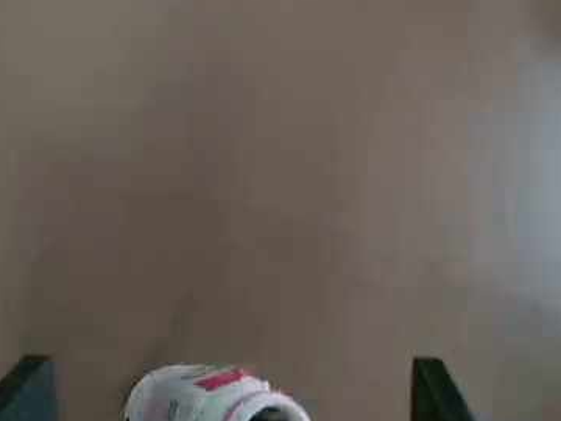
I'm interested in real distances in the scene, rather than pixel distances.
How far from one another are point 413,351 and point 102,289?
0.262 meters

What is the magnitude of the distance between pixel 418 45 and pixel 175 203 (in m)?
0.310

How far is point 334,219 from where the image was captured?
52.2 centimetres

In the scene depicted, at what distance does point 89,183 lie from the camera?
44.8 centimetres

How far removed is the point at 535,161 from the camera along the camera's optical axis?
2.078 feet

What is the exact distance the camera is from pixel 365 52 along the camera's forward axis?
0.582 metres

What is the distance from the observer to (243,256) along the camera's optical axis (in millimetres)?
481

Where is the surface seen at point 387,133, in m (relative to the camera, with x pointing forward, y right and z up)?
(0.567, 0.100, 0.073)

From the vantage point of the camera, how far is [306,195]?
51.7 cm

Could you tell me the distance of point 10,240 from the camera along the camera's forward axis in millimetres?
418

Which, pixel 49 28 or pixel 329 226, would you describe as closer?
pixel 49 28

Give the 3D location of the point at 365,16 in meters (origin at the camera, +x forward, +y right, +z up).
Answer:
(0.594, 0.085, 0.194)

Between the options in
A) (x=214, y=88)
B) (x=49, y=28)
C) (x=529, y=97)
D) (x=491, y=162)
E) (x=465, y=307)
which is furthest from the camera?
(x=529, y=97)

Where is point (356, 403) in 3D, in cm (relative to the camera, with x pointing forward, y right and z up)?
(48.7, 5.9, -15.1)

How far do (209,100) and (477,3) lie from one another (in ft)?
1.149

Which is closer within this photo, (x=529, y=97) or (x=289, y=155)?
(x=289, y=155)

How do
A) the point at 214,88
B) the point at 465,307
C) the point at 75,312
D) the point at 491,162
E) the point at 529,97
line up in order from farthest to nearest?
1. the point at 529,97
2. the point at 491,162
3. the point at 465,307
4. the point at 214,88
5. the point at 75,312

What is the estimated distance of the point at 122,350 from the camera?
42.9 centimetres

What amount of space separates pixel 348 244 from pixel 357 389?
0.117 m

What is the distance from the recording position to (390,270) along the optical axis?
530 mm

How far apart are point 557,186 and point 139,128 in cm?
43.4

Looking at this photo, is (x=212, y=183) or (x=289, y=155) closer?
(x=212, y=183)

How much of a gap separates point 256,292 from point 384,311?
0.378 feet
